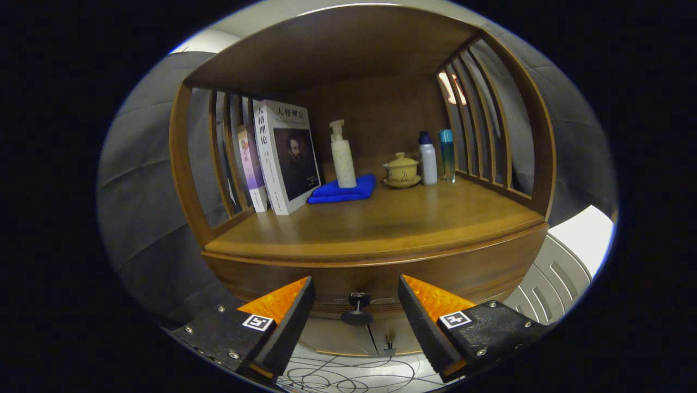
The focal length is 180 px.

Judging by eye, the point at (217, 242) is 22.9 centimetres from the camera.
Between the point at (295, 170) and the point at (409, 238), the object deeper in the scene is the point at (295, 170).
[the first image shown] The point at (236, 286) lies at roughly 21.2 centimetres from the camera.
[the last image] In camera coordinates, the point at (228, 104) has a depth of 26.5 centimetres.
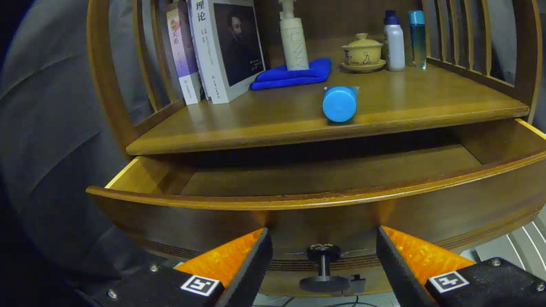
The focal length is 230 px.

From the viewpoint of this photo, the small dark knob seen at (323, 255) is 12.9 centimetres away.
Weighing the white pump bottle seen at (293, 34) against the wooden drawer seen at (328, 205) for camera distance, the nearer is the wooden drawer.
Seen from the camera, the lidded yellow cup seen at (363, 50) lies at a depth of 32.2 centimetres.
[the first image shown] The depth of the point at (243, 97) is 32.1 centimetres.
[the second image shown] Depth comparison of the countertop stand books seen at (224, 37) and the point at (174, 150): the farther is the countertop stand books seen at (224, 37).
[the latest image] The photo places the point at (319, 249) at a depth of 13.3 centimetres.
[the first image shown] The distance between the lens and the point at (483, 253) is 14.8 centimetres.
